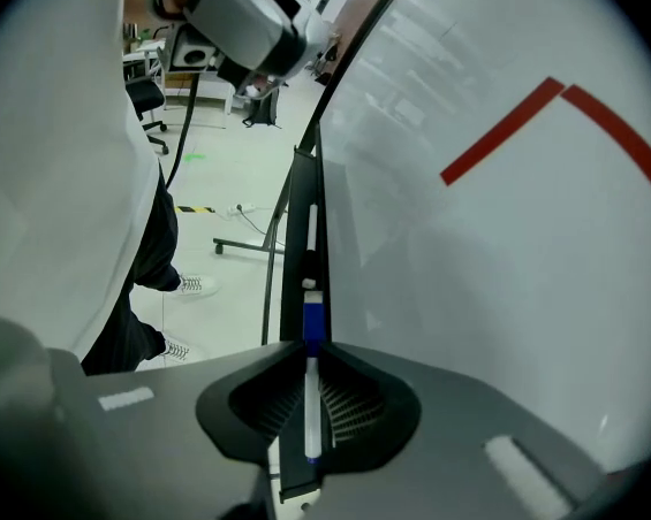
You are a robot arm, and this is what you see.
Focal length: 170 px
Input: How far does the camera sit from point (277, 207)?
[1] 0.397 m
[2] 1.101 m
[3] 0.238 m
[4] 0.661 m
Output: 4
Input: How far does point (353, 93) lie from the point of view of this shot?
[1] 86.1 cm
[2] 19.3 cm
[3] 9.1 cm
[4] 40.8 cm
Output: 2
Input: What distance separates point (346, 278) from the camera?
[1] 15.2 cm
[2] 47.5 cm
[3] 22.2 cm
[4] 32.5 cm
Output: 1
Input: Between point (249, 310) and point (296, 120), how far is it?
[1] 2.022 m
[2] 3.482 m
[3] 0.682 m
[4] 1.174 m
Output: 1
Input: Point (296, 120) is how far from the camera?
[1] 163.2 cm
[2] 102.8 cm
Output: 1
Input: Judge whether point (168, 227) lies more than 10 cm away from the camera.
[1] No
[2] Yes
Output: 2
